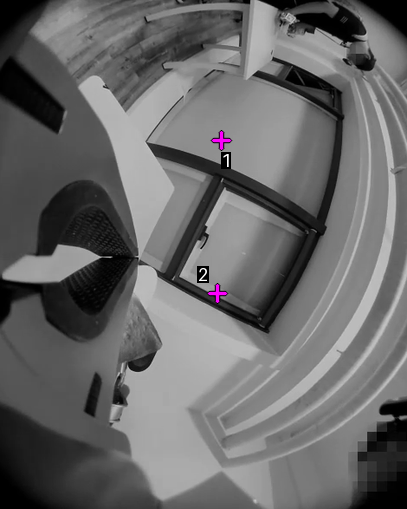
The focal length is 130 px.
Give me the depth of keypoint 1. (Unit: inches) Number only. 35.4
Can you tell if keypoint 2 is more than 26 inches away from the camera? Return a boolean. True
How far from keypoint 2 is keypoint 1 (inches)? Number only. 50.3
